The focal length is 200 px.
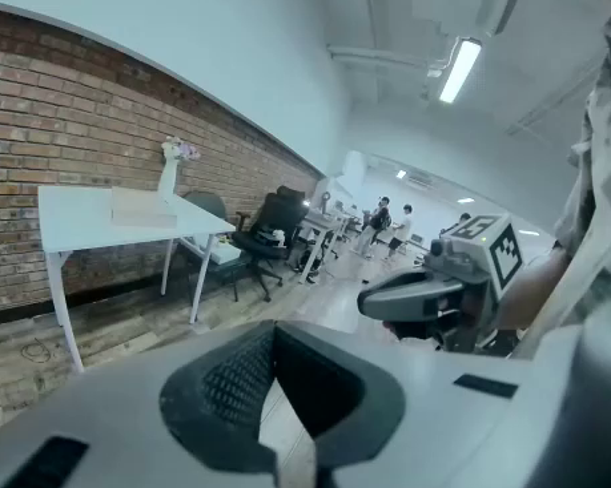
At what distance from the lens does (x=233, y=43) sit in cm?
85.0

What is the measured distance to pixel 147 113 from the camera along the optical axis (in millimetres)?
745

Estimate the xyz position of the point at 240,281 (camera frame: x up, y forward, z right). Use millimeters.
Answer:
(-382, 1930, -639)

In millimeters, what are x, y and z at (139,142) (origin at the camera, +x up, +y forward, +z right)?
(546, 789, -903)

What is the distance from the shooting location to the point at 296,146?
85.17 inches

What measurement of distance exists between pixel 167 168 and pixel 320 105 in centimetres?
215.6

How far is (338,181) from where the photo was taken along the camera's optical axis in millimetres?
4187

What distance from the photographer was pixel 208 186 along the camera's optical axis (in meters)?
1.42

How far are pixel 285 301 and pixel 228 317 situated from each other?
0.65 m

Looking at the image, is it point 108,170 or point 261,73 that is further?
point 261,73

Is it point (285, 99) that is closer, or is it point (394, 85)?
point (285, 99)

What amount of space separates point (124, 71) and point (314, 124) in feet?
7.26

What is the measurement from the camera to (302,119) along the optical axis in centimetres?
204.0

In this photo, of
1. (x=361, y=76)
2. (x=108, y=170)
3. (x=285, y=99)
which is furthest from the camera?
(x=361, y=76)

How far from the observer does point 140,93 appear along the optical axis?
0.66m

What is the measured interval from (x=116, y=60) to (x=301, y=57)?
1676 millimetres

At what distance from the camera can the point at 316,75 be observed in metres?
1.87

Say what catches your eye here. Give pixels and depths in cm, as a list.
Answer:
- thin slab [143,214]: 56.7 cm
